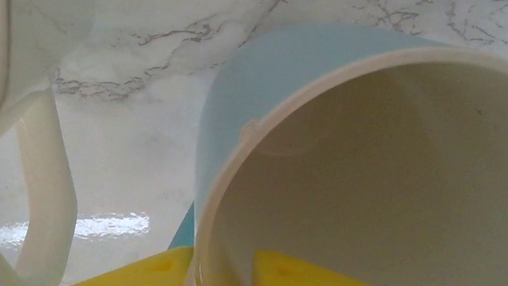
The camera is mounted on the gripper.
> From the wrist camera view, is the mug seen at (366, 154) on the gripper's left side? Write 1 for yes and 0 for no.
0
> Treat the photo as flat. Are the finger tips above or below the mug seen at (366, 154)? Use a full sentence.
The finger tips appear below the mug seen at (366, 154) in the photo.
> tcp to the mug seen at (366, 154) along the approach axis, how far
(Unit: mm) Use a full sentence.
Along where the gripper points, the separation between its tips and the mug seen at (366, 154) is 56 mm.
